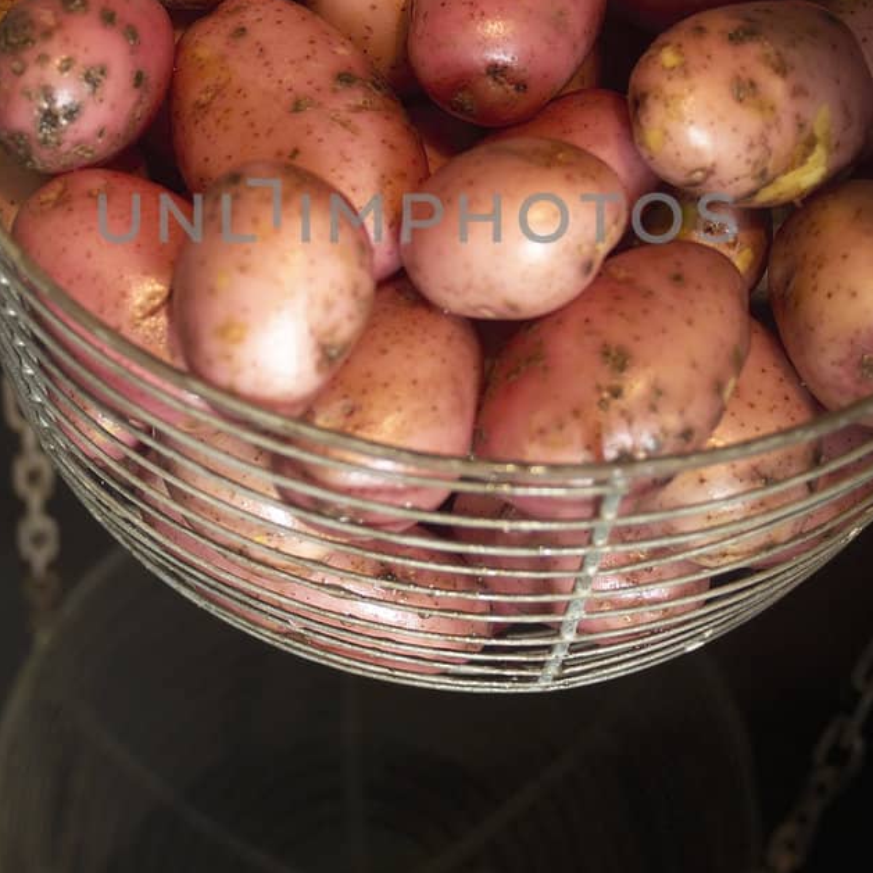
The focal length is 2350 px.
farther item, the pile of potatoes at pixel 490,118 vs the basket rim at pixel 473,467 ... pile of potatoes
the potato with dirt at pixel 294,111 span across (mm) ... 55
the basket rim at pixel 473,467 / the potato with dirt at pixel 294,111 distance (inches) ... 4.9
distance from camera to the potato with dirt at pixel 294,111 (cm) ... 59.8
